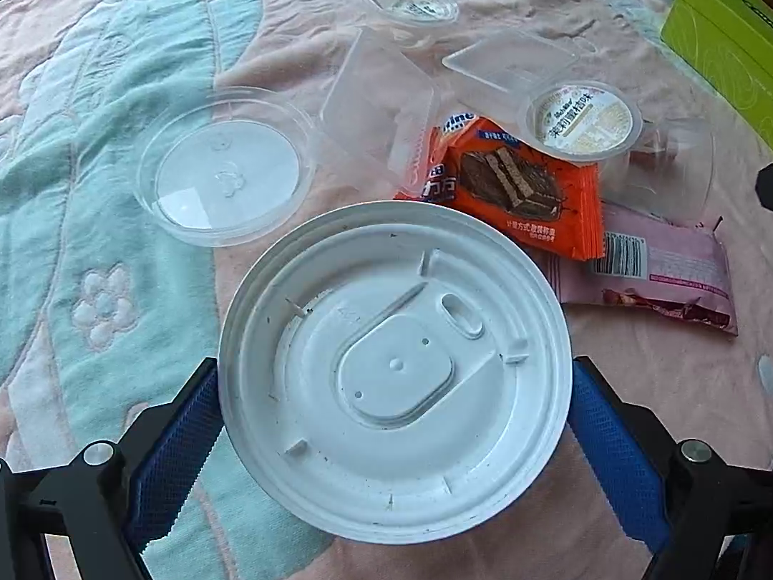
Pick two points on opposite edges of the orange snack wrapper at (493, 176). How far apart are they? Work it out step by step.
True size ≈ 8.3 cm
Endpoints: (430, 149), (602, 222)
Size in the image = sqrt((602 - 430)^2 + (222 - 149)^2) = 187 px
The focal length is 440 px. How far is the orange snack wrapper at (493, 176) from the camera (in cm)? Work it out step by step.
Distance from the camera = focal length * true size / size in the image = 440 * 8.3 / 187 = 19.5 cm
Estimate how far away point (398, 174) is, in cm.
21.7
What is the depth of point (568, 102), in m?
0.230
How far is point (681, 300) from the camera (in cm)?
18.2
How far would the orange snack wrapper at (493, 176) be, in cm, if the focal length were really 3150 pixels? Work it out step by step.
Distance from the camera = focal length * true size / size in the image = 3150 * 8.3 / 187 = 139.8 cm
